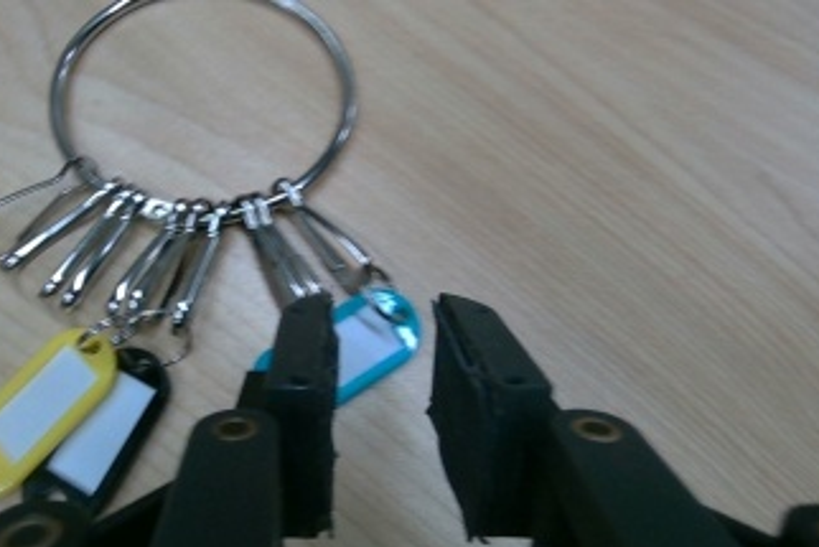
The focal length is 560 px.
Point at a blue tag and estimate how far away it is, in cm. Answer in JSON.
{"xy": [372, 339], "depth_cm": 14.7}
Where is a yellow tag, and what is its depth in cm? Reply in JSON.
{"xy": [36, 415], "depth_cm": 13.5}
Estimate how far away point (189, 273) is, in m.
0.153
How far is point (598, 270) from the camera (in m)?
0.159
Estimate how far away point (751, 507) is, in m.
0.144
